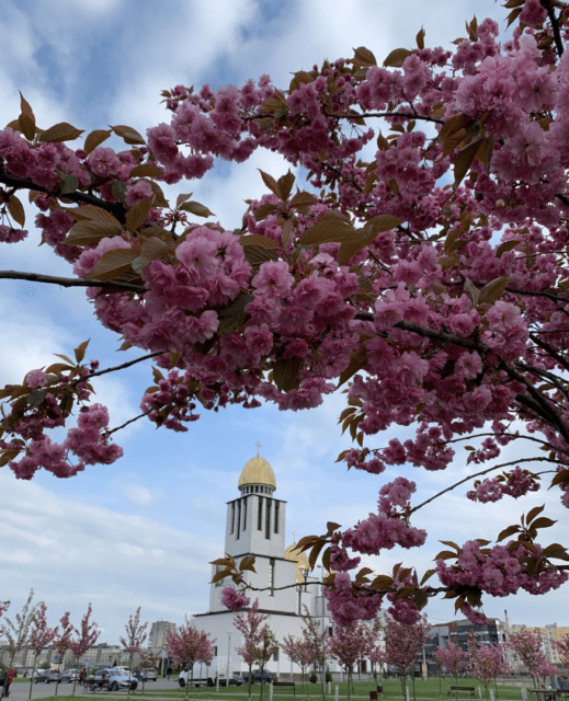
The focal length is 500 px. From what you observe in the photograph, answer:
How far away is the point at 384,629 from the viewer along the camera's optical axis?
21031 millimetres

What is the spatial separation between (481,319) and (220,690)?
30.8 meters

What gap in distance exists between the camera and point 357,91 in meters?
3.63

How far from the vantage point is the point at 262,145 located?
406 cm

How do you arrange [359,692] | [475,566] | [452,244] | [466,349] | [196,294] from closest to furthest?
[196,294]
[466,349]
[452,244]
[475,566]
[359,692]

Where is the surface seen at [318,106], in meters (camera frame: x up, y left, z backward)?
(1.66, -0.23, -3.42)

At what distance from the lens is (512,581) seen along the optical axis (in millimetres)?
3289

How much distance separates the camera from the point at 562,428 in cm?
281

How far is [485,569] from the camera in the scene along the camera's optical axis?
3.28m

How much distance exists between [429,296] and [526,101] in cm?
87

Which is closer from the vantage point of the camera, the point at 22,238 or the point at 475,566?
the point at 22,238

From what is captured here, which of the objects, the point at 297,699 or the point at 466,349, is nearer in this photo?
the point at 466,349

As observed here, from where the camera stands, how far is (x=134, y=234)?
1.74 m

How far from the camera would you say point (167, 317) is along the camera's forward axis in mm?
1386

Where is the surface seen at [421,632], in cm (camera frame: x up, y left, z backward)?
(-1076, -522, -1920)

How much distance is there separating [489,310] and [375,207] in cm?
270

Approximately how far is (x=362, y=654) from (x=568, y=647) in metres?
7.93

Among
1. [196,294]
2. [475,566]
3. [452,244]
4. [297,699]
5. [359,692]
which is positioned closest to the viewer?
[196,294]

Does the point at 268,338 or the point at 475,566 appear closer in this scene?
the point at 268,338

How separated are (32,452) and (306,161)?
3.50 meters

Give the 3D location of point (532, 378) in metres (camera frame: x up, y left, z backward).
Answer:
(-0.26, -2.32, -4.72)

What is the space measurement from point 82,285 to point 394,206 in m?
3.20

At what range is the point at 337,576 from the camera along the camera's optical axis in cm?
369
